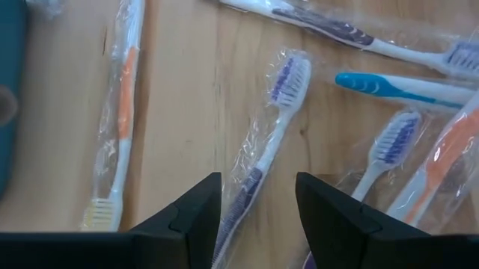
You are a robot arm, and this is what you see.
Prompt: Does the part of the teal bin at pixel x=17, y=48 fall inside the left half of the frame?
Response: yes

Prompt: If the gripper needs to retreat from the white toothbrush at pixel x=390, y=150, does it go left or right from the camera's viewpoint?
Response: left

